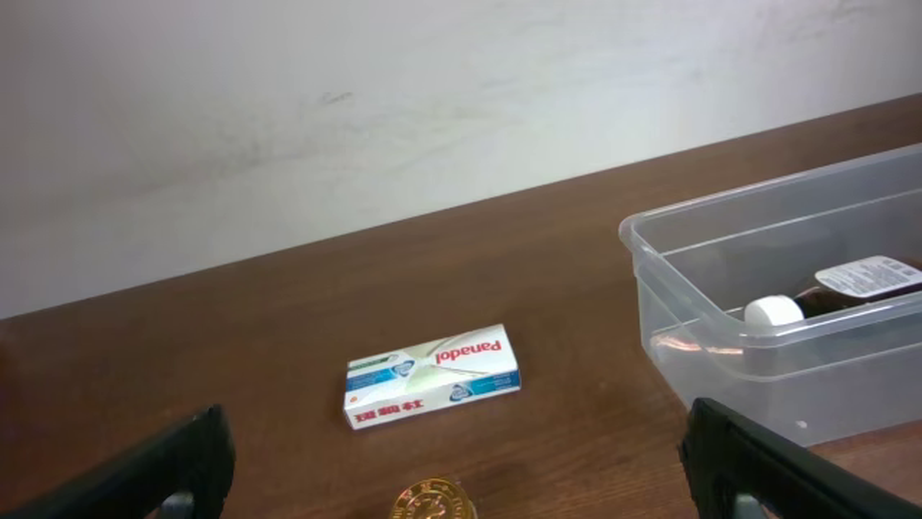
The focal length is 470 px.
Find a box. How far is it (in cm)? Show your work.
Pixel: (455, 369)
Edge pixels: (344, 397), (513, 356)
Apparent size = √((513 − 344)² + (397 − 356)²) = 174 px
Real size ≈ 12.2 cm
Depth = focal length × real size / apparent size = 470 × 12.2 / 174 = 33.0 cm
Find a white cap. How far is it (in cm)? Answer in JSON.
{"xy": [772, 310], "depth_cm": 28.5}
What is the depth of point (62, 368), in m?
0.490
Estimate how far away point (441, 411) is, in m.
0.329
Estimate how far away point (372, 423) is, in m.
0.329
